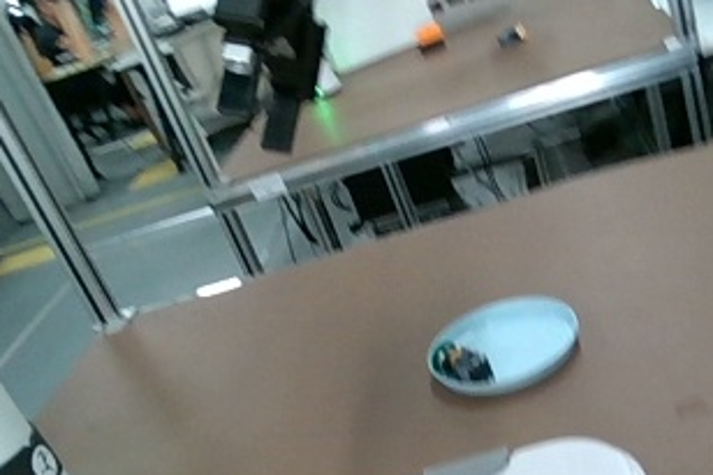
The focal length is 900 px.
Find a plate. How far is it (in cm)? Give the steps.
Pixel: (522, 337)
Edge pixels: (432, 371), (577, 322)
Size in the image = √((577 - 432)² + (371 - 322)²) = 153 px
Real size ≈ 18.0 cm
Distance = focal length · real size / size in the image = 900 · 18.0 / 153 = 105.9 cm
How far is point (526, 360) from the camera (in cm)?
103.0
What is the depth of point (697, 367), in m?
0.944
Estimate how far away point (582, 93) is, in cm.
202.2
